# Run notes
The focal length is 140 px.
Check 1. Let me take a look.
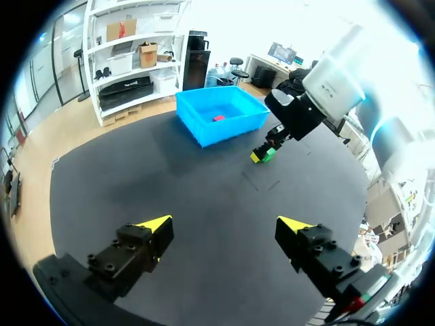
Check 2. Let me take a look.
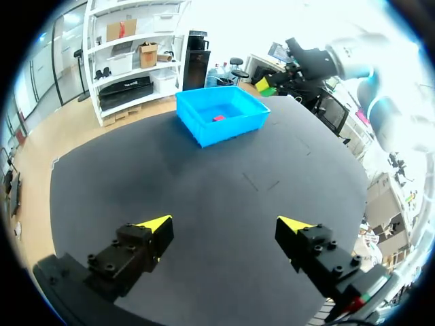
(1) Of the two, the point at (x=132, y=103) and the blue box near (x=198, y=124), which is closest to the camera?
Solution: Between the point at (x=132, y=103) and the blue box near (x=198, y=124), the one that comes first in depth is the blue box near (x=198, y=124).
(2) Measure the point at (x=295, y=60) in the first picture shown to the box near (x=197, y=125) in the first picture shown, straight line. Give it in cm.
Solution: From the point at (x=295, y=60) in the first picture shown to the box near (x=197, y=125) in the first picture shown it is 334.8 centimeters.
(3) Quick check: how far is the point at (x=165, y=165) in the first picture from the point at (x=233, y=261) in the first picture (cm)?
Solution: The distance from the point at (x=165, y=165) in the first picture to the point at (x=233, y=261) in the first picture is 23.0 centimeters.
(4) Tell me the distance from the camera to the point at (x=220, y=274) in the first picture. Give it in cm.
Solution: The image puts the point at (x=220, y=274) in the first picture at a depth of 18.2 centimeters.
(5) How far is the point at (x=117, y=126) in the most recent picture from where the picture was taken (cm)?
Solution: In camera coordinates, the point at (x=117, y=126) in the most recent picture has a depth of 122.8 centimeters.
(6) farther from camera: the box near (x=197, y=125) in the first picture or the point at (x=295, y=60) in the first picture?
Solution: Comparing the box near (x=197, y=125) in the first picture with the point at (x=295, y=60) in the first picture, the object at greater depth is the point at (x=295, y=60) in the first picture.
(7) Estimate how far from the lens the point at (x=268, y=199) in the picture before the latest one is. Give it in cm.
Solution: The camera sees the point at (x=268, y=199) in the picture before the latest one at a depth of 28.7 centimeters.
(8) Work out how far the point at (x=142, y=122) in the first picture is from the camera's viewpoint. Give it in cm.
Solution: The distance between the camera and the point at (x=142, y=122) in the first picture comes out to 35.0 centimeters.
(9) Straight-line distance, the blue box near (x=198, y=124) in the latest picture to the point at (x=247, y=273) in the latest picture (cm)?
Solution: The estimated distance from the point at (x=247, y=273) in the latest picture to the blue box near (x=198, y=124) in the latest picture is 31.1 centimeters.
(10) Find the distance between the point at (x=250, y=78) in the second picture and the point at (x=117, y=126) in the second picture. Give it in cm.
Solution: The estimated distance from the point at (x=117, y=126) in the second picture to the point at (x=250, y=78) in the second picture is 254.3 centimeters.
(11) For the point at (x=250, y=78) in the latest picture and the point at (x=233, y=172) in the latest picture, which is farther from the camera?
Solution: Depth comparison of the point at (x=250, y=78) in the latest picture and the point at (x=233, y=172) in the latest picture: the farther is the point at (x=250, y=78) in the latest picture.
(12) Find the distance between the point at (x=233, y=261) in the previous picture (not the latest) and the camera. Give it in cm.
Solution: Measured from the camera, the point at (x=233, y=261) in the previous picture (not the latest) is 20.0 centimeters away.
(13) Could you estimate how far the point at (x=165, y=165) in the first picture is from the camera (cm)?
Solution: Looking through the camera, the point at (x=165, y=165) in the first picture is about 28.5 centimeters away.
